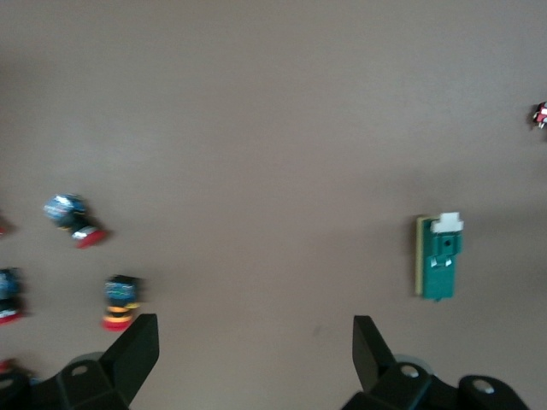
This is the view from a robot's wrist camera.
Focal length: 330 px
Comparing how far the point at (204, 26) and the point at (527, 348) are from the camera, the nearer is the point at (204, 26).
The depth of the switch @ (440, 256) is 47.3 centimetres.
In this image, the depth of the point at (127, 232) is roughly 49.2 centimetres.
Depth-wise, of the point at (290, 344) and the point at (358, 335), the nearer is the point at (358, 335).
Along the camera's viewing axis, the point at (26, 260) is 49.5 centimetres out.
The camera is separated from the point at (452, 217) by 45.2 centimetres.
